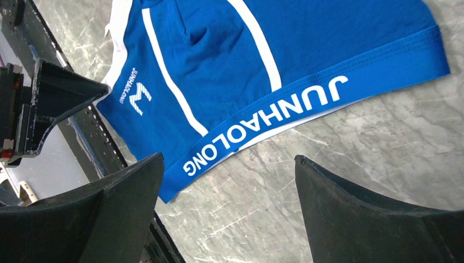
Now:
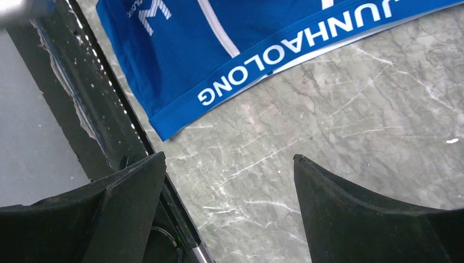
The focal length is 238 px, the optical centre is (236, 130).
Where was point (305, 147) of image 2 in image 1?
[263, 217]
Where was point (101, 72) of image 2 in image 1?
[107, 143]
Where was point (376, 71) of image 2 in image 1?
[313, 151]
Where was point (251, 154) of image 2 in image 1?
[221, 218]
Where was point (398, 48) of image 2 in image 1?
[330, 129]
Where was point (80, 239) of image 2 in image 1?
on the gripper
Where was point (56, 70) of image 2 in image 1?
[80, 142]
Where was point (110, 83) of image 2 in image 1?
[115, 151]
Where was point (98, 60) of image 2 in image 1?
[104, 134]
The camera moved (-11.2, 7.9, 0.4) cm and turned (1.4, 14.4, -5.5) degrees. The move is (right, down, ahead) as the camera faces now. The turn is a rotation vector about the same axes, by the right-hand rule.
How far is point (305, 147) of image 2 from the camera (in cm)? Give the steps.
Match in image 1: (263, 217)
Lens distortion: small
With the camera's turn undone = (263, 217) rotated by (-1.4, -14.4, 5.5) degrees = (194, 224)
Disparity in x = 194 − 305 = -111 px
Pixels from centre = 194 − 236 = -42 px
Depth = (focal length × move right − pixels from centre × move ahead) ÷ disparity = (238 × (-11.2) − (-42) × 0.4) ÷ (-111) = (-2665.6 − (-16.8)) ÷ (-111) = -2648.8 ÷ (-111) = 23.9 cm
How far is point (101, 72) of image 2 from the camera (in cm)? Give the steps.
Match in image 1: (107, 143)
Lens distortion: small
With the camera's turn undone = (107, 143) rotated by (-1.4, -14.4, 5.5) degrees = (14, 134)
Disparity in x = 14 − 101 = -87 px
Pixels from centre = 14 − 236 = -222 px
Depth = (focal length × move right − pixels from centre × move ahead) ÷ disparity = (238 × (-11.2) − (-222) × 0.4) ÷ (-87) = (-2665.6 − (-88.8)) ÷ (-87) = -2576.8 ÷ (-87) = 29.6 cm
